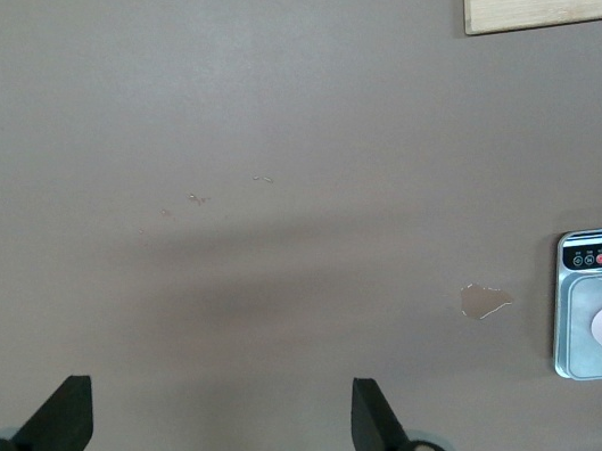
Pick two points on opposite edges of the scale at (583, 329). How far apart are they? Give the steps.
Actual size ≈ 19.6 cm
Edges: (583, 231), (583, 379)
Apparent size = 379 − 231 = 148 px
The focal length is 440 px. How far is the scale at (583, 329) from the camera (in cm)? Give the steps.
Depth = focal length × actual size / apparent size = 440 × 19.6 / 148 = 58.3 cm
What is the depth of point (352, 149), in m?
0.546
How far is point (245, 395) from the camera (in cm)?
61.5
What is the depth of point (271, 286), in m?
0.583
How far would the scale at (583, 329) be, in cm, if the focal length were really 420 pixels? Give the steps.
Depth = focal length × actual size / apparent size = 420 × 19.6 / 148 = 55.6 cm
